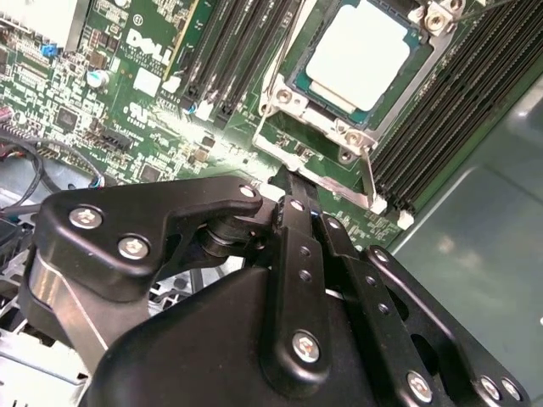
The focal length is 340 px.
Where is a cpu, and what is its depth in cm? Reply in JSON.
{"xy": [361, 52], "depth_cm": 17.5}
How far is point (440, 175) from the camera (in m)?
0.21
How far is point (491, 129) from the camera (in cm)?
19.8
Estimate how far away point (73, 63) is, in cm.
19.1
